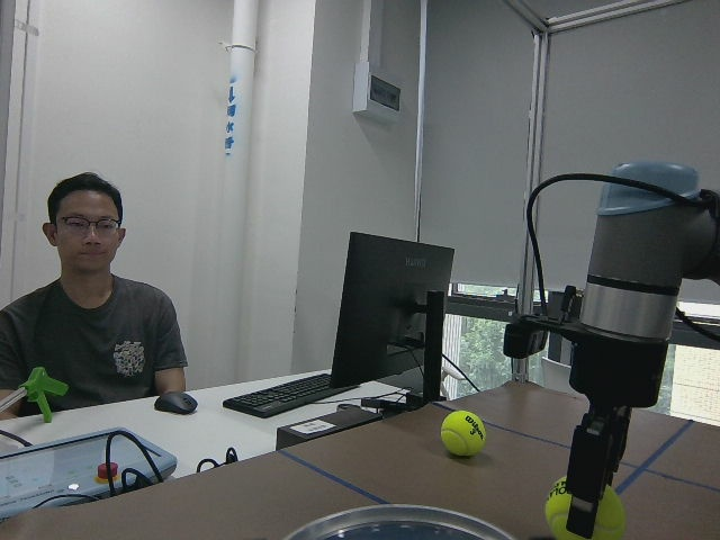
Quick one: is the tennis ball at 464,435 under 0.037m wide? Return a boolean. False
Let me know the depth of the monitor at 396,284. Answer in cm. Depth: 118.2cm.
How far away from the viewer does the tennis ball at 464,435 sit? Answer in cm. Its depth is about 79.3cm.
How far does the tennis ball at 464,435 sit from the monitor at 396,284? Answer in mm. Looks like 454mm.
